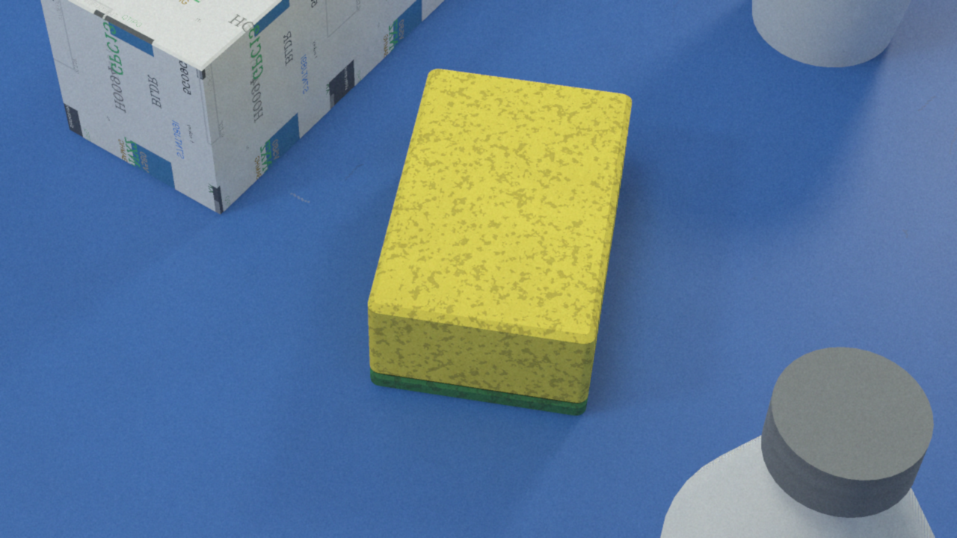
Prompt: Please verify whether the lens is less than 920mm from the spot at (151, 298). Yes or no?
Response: yes

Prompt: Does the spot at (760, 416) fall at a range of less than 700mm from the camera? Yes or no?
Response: yes

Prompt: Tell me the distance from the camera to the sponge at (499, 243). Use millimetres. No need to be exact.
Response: 531

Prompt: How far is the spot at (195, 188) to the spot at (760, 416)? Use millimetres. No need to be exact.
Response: 202

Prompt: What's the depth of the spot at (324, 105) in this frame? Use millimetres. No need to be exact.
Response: 615

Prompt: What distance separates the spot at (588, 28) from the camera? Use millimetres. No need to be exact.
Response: 652

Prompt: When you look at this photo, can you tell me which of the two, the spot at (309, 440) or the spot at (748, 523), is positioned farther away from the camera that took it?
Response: spot at (309, 440)

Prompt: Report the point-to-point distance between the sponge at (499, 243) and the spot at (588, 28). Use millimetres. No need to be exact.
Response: 150

